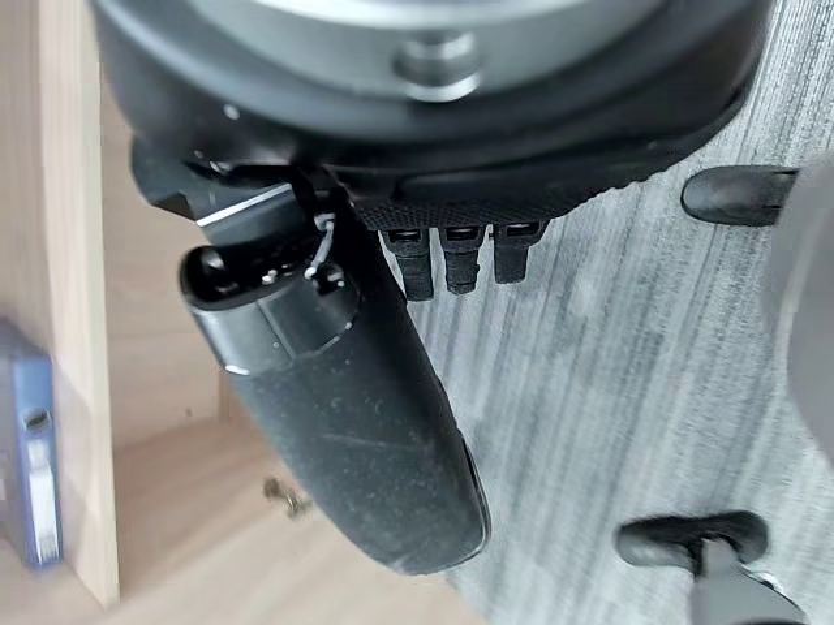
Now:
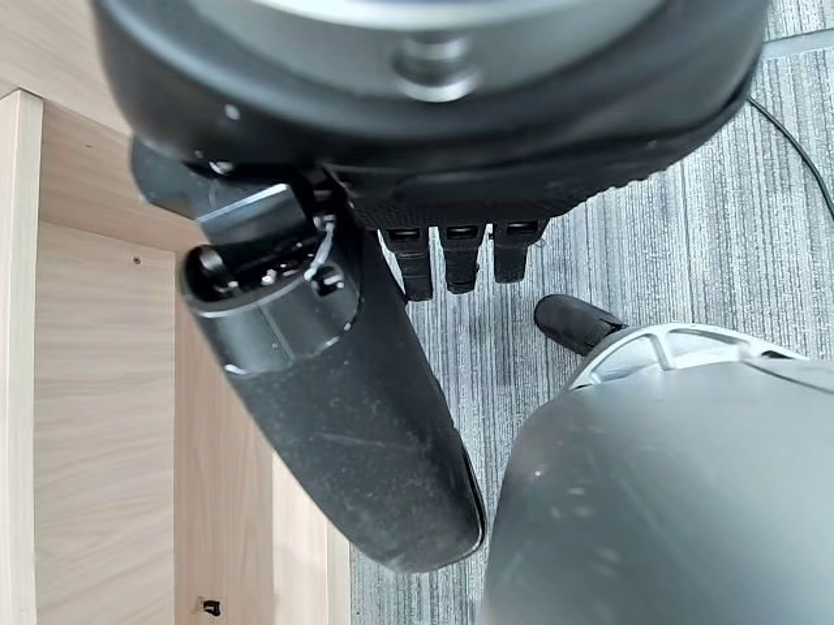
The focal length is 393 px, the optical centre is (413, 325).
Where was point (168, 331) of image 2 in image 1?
hidden
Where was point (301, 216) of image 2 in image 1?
on the gripper
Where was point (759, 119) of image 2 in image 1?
out of view
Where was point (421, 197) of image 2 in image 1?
on the gripper
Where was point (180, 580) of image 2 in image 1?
hidden
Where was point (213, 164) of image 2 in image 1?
on the gripper
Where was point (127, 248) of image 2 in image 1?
hidden
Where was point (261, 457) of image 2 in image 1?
hidden
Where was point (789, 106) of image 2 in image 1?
out of view
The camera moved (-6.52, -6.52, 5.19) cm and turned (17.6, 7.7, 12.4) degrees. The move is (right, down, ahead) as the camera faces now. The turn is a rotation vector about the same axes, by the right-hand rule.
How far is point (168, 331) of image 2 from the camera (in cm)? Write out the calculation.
Same point in image 1: hidden, so can't triangulate
Estimated depth ≈ 63.9 cm
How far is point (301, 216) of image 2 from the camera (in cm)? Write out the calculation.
Same point in image 1: it moves with the camera, so can't triangulate
Estimated depth ≈ 5.9 cm
